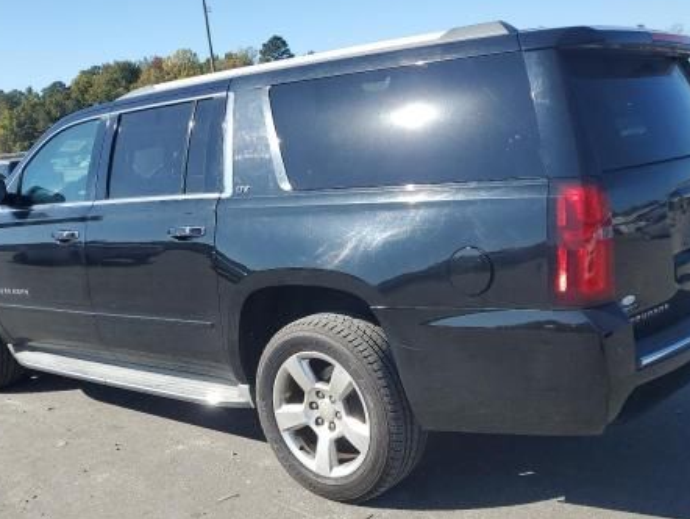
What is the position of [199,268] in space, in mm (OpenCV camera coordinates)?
(-723, 44, 3995)

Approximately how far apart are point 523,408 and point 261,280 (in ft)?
4.38

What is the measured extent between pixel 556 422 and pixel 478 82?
1.35 meters

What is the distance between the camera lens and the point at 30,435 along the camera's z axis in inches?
194

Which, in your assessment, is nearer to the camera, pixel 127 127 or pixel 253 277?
pixel 253 277

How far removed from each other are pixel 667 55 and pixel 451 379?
1842mm

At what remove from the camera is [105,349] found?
15.7 feet

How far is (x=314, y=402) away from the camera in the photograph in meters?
3.66

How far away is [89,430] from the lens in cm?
491

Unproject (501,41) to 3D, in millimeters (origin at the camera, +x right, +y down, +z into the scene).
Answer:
(604, -836, 3134)

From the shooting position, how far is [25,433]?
4952mm

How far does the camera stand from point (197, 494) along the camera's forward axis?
3.88 meters

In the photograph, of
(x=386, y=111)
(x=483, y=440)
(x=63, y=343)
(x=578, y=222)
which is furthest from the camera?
(x=63, y=343)

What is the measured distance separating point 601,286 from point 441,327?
0.63m

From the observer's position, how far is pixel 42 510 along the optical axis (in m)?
3.85

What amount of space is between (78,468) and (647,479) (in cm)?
292

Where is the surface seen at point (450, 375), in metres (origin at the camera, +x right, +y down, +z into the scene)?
(0.42, 0.46, 3.18)

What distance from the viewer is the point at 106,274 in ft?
14.8

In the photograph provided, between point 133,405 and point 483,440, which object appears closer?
point 483,440

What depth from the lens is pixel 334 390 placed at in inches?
140

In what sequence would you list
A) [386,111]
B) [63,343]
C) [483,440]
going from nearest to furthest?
1. [386,111]
2. [483,440]
3. [63,343]

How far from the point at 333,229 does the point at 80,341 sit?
2.25m

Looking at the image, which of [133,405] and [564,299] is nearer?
[564,299]
